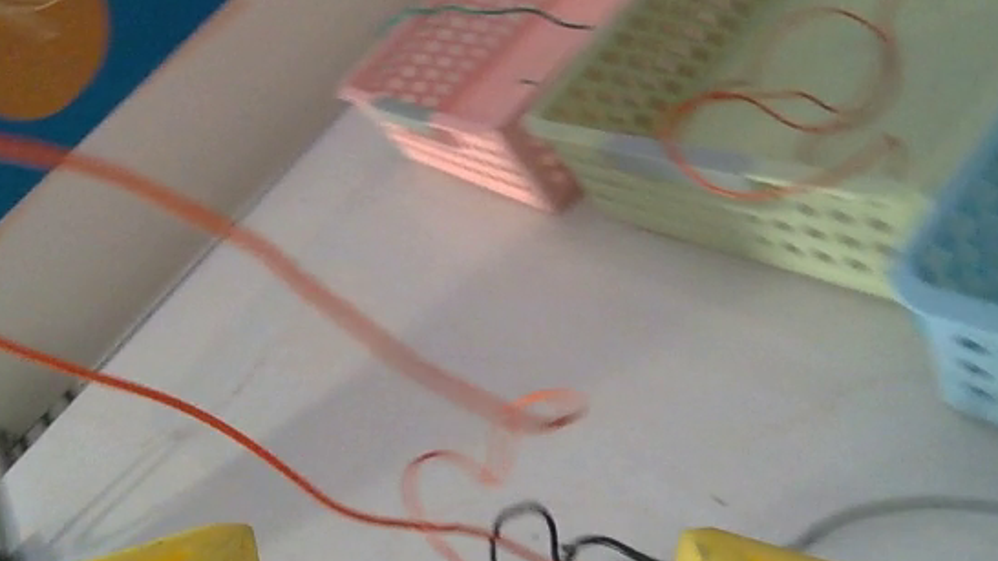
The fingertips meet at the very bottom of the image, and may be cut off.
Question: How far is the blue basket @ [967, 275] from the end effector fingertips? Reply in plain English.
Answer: About 23.7 cm.

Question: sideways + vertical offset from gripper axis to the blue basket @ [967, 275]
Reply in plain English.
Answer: Move 17.5 cm right and 3.0 cm down.

